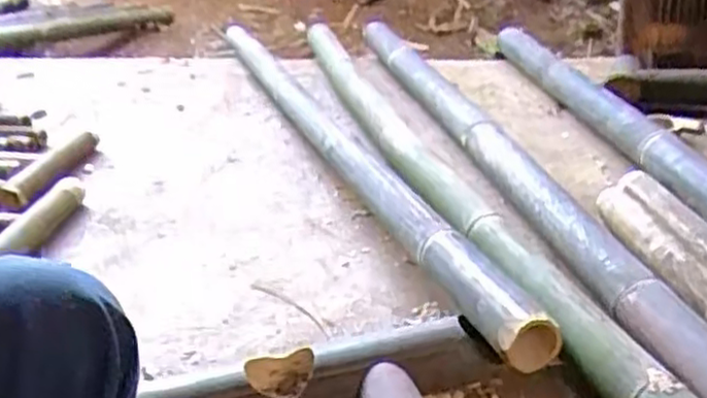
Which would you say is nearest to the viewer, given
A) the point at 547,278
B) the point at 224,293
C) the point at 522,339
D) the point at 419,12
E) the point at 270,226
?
the point at 522,339

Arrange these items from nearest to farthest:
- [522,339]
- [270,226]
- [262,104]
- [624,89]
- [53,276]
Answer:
[53,276] → [522,339] → [270,226] → [624,89] → [262,104]

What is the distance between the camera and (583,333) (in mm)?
790

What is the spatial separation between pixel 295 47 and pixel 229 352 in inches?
59.19

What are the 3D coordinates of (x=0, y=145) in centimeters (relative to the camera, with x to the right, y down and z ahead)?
(-67.0, -10.1, 143.1)

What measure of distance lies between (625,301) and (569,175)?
401mm

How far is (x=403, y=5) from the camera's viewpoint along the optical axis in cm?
254.6

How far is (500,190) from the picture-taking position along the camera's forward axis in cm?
116.2

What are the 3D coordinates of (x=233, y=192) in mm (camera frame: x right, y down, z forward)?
(-208, -12, 1304)

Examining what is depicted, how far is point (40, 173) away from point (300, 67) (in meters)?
0.704

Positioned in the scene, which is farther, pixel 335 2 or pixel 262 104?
pixel 335 2

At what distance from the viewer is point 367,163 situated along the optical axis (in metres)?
1.148

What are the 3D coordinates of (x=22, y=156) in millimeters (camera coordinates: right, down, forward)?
(-604, -78, 1374)

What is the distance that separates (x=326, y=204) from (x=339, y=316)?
29.6 centimetres

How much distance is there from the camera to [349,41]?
2.388 metres

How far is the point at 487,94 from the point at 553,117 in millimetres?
200

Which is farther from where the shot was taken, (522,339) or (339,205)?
(339,205)

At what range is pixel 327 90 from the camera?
5.161 feet

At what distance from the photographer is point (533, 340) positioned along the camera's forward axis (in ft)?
2.457

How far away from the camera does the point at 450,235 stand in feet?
2.969

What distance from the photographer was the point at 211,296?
3.366 ft

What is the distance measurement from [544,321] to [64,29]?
6.685ft
